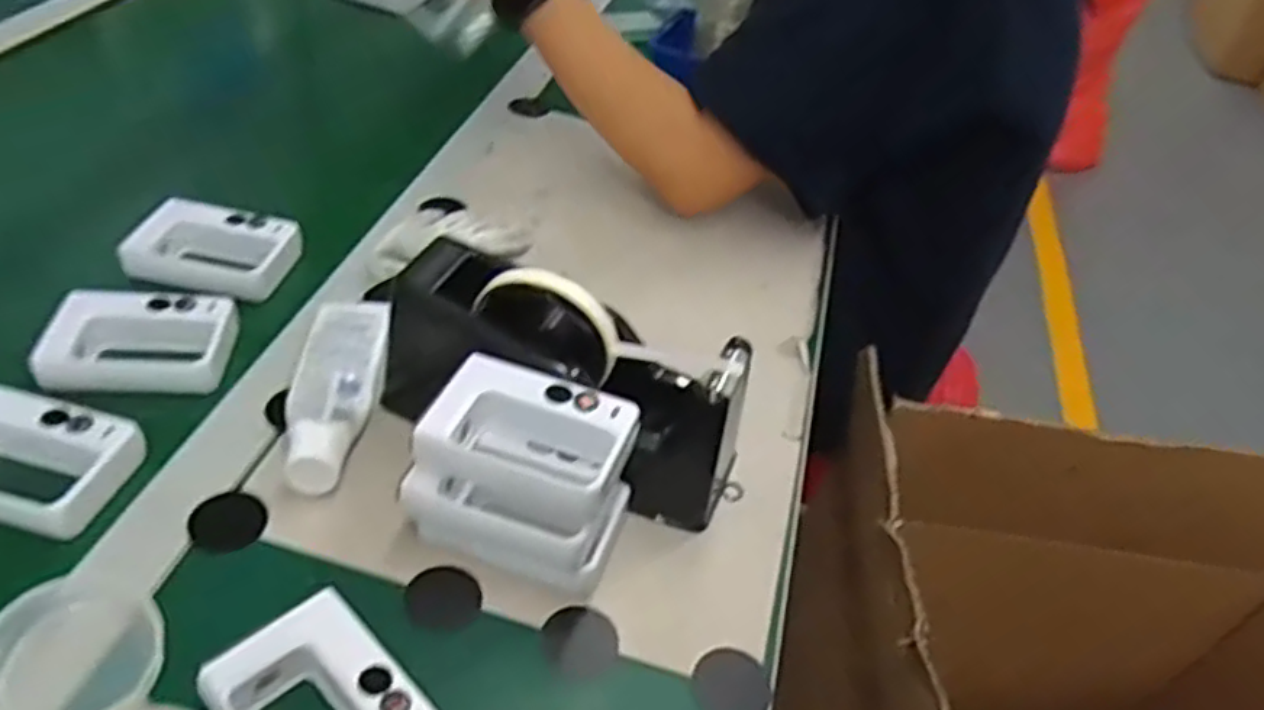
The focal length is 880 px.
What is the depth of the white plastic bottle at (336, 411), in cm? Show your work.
Opposite edges: (367, 302), (298, 493)
Physical size ≈ 12.1 cm
Size in pixels = sqrt((367 - 298)^2 + (493 - 302)^2) = 203 px
Distance = focal length * physical size / size in pixels = 880 * 12.1 / 203 = 52.5 cm
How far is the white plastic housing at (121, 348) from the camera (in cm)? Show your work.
Opposite edges: (36, 341), (234, 345)
Physical size ≈ 12.0 cm
Size in pixels = sqrt((234 - 36)^2 + (345 - 341)^2) = 198 px
Distance = focal length * physical size / size in pixels = 880 * 12.0 / 198 = 53.3 cm
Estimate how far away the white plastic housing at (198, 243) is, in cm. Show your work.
Opposite edges: (128, 234), (293, 267)
Physical size ≈ 11.6 cm
Size in pixels = sqrt((293 - 128)^2 + (267 - 234)^2) = 168 px
Distance = focal length * physical size / size in pixels = 880 * 11.6 / 168 = 60.8 cm
